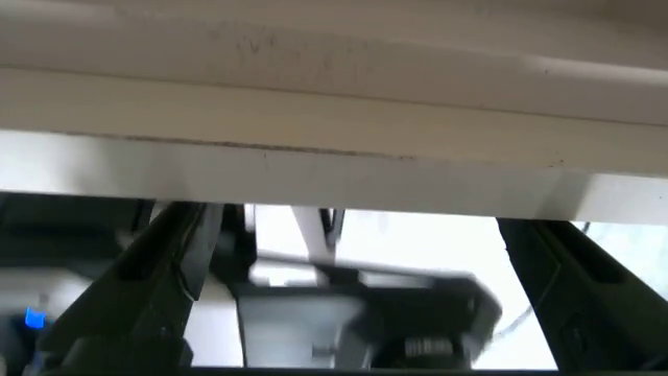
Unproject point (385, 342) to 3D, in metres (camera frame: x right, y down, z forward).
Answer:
(0.046, 0.133, 0.291)

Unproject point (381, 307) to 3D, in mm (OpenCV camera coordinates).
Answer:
(40, 99, 278)

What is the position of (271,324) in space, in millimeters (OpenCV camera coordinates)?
(-49, 112, 276)

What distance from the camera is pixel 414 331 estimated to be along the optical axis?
289 mm

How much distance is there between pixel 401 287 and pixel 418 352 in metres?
0.059

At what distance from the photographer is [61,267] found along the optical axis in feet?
0.927

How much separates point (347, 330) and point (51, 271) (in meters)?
0.251

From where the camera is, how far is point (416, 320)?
0.935 feet

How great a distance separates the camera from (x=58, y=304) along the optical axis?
0.282 metres

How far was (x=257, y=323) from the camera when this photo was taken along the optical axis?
0.273 meters

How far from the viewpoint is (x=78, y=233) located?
1.019 ft

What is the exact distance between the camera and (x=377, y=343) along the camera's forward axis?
29.1 centimetres

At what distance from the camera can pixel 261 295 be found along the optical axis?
0.870 feet

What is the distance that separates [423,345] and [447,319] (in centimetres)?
3.0

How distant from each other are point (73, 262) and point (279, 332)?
18.4 centimetres

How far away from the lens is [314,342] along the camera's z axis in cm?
28.9
